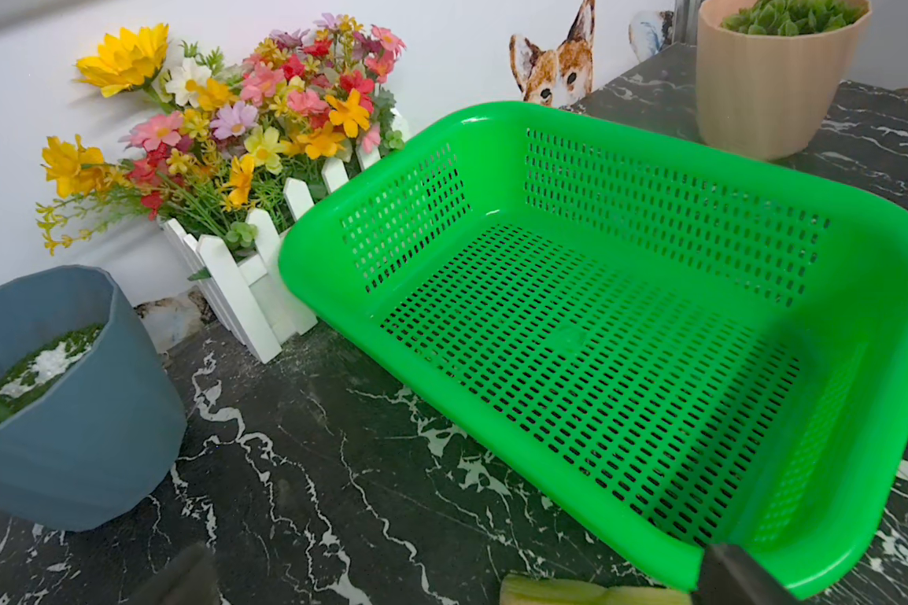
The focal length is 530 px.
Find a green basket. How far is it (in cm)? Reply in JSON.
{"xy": [672, 316], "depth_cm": 40.9}
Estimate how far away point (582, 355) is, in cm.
39.6
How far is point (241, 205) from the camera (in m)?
0.367
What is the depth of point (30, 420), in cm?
27.8
